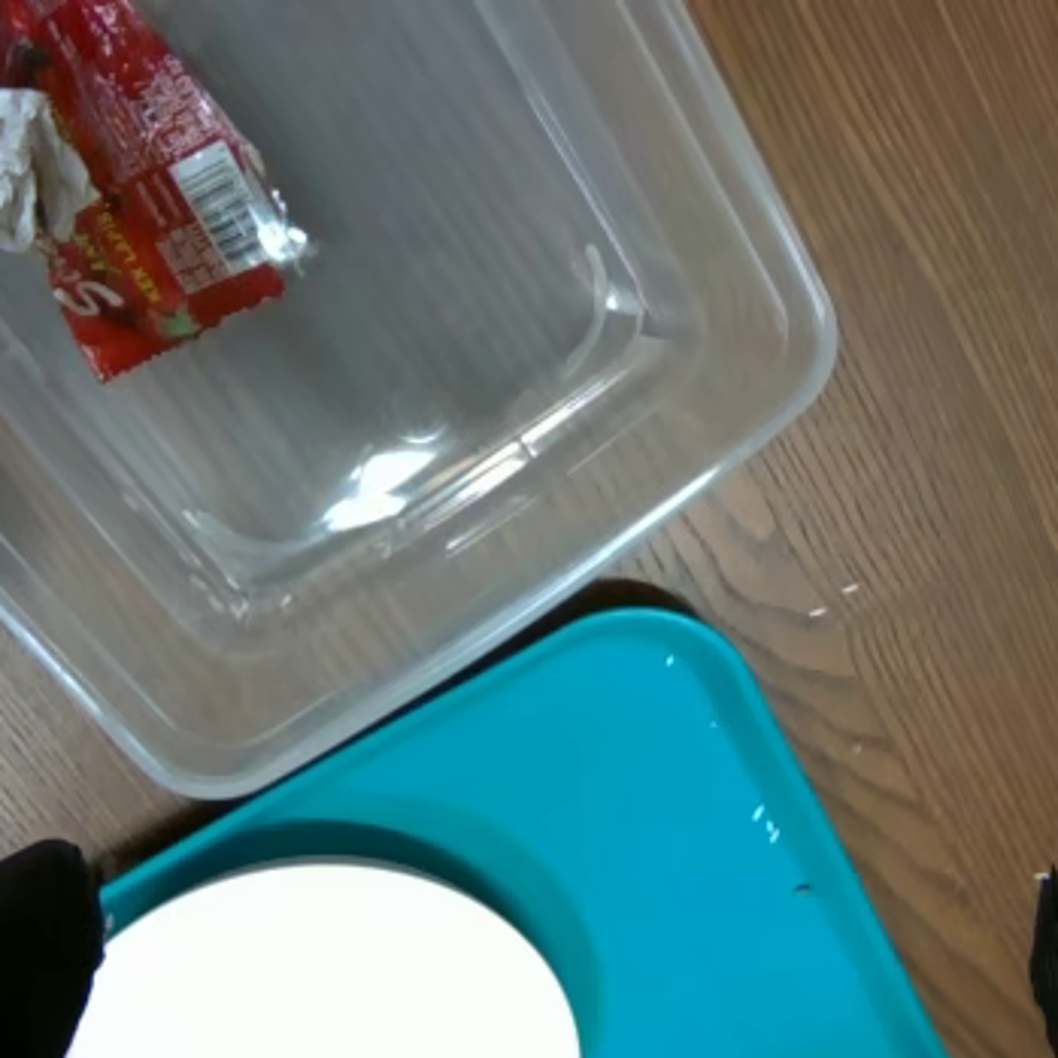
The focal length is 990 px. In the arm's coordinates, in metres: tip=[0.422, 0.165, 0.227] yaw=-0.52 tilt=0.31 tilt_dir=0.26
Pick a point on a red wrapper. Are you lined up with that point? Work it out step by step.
Red wrapper: pixel (180, 244)
Spot straight below the gripper: (409, 484)
Gap right in the picture ~ -0.059 m
Gap up in the picture ~ 0.071 m
Picture right, in the arm's axes = (cos(yaw), sin(yaw)) = (cos(-0.52), sin(-0.52)) = (0.868, -0.497)
Picture up, in the arm's axes = (-sin(yaw), cos(yaw)) = (0.497, 0.868)
Move = gap right * picture right + gap up * picture up = -0.059 * (0.868, -0.497) + 0.071 * (0.497, 0.868) = (-0.016, 0.091) m
Goal = tip + move = (0.422, 0.165) + (-0.016, 0.091) = (0.406, 0.256) m
Length of the move = sqrt((-0.016)**2 + 0.091**2) = 0.092 m
Lined up (within 0.02 m)? 0.092 >= 0.02, so no
